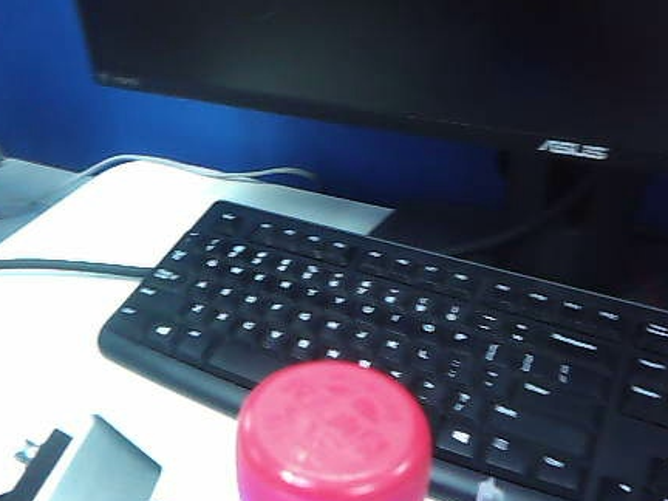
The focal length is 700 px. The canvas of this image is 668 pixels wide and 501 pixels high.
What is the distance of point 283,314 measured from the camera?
16.84 inches

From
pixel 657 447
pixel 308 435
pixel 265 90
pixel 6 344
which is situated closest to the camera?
pixel 308 435

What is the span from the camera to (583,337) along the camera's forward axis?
39.9 centimetres

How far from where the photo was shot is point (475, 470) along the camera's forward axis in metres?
0.351

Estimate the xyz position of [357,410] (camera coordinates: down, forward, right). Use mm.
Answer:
(23, 103, 3)

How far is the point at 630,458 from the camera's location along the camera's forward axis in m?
0.346

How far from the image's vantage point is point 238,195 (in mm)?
596

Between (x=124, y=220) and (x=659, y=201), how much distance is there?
400 millimetres

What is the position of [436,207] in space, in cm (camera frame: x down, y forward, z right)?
(-3.3, 54.7, 7.9)

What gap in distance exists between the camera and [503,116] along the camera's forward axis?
0.361 metres

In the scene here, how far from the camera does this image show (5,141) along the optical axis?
0.783 m

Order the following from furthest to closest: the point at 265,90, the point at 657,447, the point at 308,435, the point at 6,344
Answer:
the point at 6,344 → the point at 265,90 → the point at 657,447 → the point at 308,435

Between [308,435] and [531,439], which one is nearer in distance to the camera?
[308,435]

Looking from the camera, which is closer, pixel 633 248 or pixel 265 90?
pixel 265 90

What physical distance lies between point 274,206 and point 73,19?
0.873ft

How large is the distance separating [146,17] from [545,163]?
9.85 inches

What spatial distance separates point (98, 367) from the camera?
1.421 feet

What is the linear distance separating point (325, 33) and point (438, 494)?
0.242m

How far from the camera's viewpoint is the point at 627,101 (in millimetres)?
331

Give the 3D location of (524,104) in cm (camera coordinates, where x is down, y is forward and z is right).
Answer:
(-7.2, 35.2, 9.4)

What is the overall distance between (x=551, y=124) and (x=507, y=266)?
12.4cm

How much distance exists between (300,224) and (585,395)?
0.212 metres

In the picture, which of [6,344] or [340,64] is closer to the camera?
[340,64]
